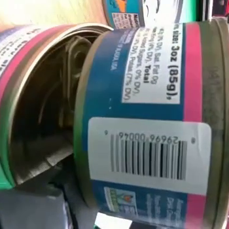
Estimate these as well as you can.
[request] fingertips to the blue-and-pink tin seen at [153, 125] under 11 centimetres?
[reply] Yes.
